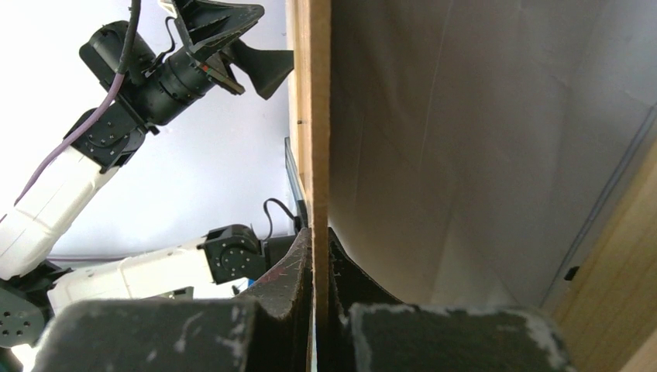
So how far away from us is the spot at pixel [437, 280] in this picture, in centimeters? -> ~15.5 centimeters
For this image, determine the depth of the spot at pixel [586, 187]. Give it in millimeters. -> ~79 millimeters
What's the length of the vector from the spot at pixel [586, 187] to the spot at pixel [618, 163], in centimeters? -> ~0.9 centimeters
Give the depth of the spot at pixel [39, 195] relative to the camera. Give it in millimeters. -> ~392 millimeters
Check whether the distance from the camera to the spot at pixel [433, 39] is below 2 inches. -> no
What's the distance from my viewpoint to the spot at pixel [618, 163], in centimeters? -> ~7.2 centimeters
